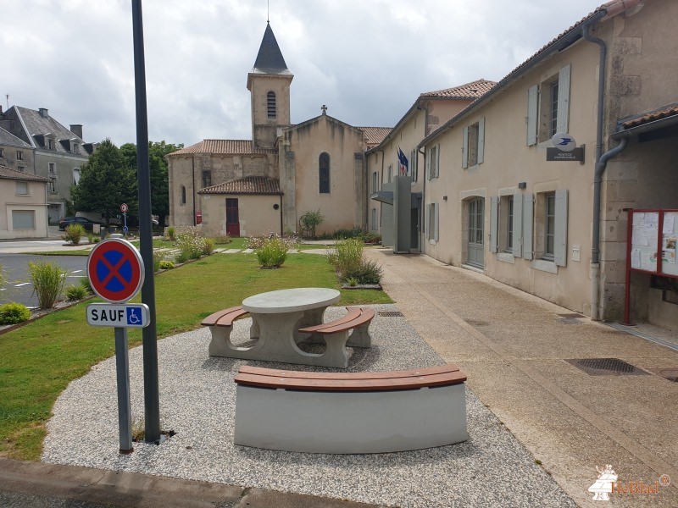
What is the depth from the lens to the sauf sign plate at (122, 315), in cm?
323.8
